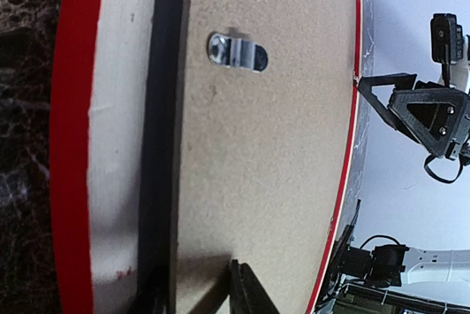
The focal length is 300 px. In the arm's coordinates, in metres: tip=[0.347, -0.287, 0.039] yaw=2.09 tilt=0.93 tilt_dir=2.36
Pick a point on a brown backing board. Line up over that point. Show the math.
Brown backing board: pixel (264, 136)
Spot straight below the gripper: (202, 276)
Error right in the image ≈ 0.048 m
Error up in the image ≈ 0.037 m
Image right, in the arm's axes = (cos(yaw), sin(yaw)) = (cos(2.09), sin(2.09)) = (-0.496, 0.868)
Image up, in the arm's axes = (-sin(yaw), cos(yaw)) = (-0.868, -0.496)
Move = error right × image right + error up × image up = 0.048 × (-0.496, 0.868) + 0.037 × (-0.868, -0.496) = (-0.056, 0.023) m
New position = tip + move = (0.347, -0.287) + (-0.056, 0.023) = (0.291, -0.264) m
Distance to move = √((-0.056)² + 0.023²) = 0.061 m
Lined up before moving (within 0.02 m)? 0.061 ≥ 0.02, so no
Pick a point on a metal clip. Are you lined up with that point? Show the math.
Metal clip: pixel (231, 52)
Spot straight below the gripper: (202, 276)
Error right in the image ≈ 0.016 m
Error up in the image ≈ 0.072 m
Image right, in the arm's axes = (cos(yaw), sin(yaw)) = (cos(2.09), sin(2.09)) = (-0.496, 0.868)
Image up, in the arm's axes = (-sin(yaw), cos(yaw)) = (-0.868, -0.496)
Move = error right × image right + error up × image up = 0.016 × (-0.496, 0.868) + 0.072 × (-0.868, -0.496) = (-0.070, -0.022) m
New position = tip + move = (0.347, -0.287) + (-0.070, -0.022) = (0.277, -0.309) m
Distance to move = √((-0.070)² + (-0.022)²) = 0.073 m
Lined up (within 0.02 m)? 0.073 ≥ 0.02, so no
